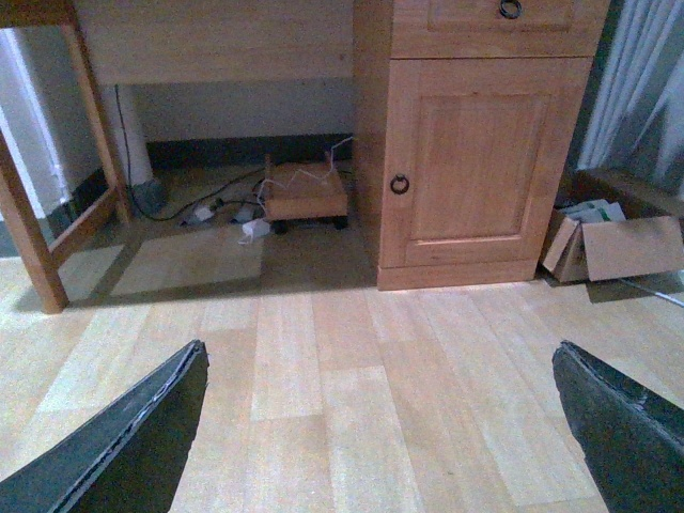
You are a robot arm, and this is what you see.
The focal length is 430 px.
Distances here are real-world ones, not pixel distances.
What's the distance between point [219, 363] and point [78, 31]?
97.5 centimeters
Is point [231, 308] at a shallower depth than point [410, 127]?
no
how much further is point [78, 31] than point [370, 473] from the cam
47.0 centimeters
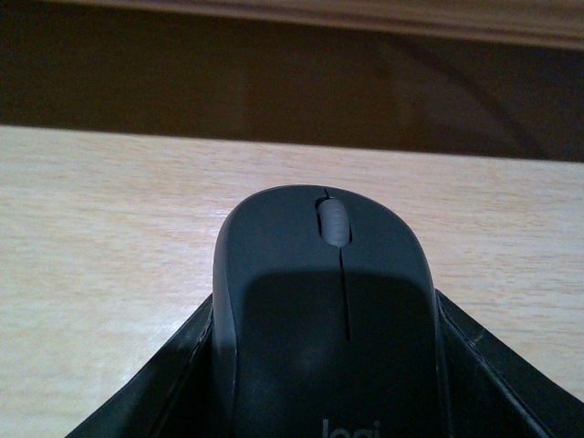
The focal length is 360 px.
What's the distance between point [253, 228] and the mouse at [319, 310]?
2.8 centimeters
Is point [70, 335] at a shallower depth than point [464, 323]?
no
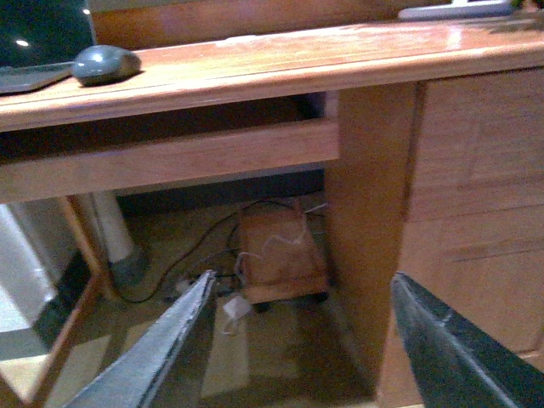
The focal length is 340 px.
What's the distance between point [407, 292] and point [241, 318]?
98.1 centimeters
Is point [490, 124] at a shallower depth than point [45, 359]?
yes
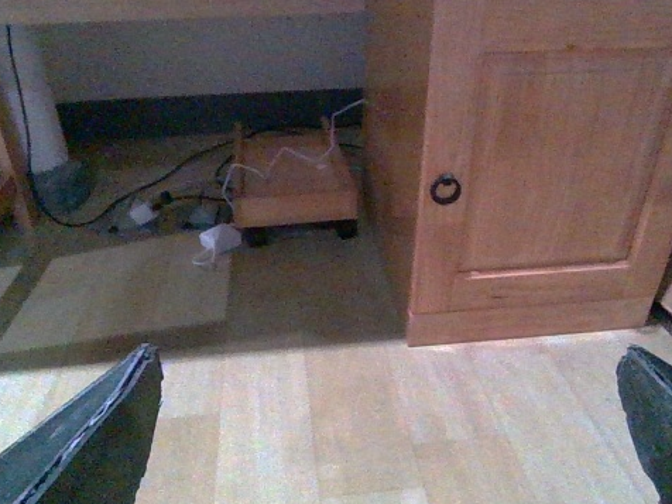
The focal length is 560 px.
What's the distance between point [188, 465] and point [657, 168]?
76.9 centimeters
Is point [211, 300] at a shallower depth than point [452, 50]?
no
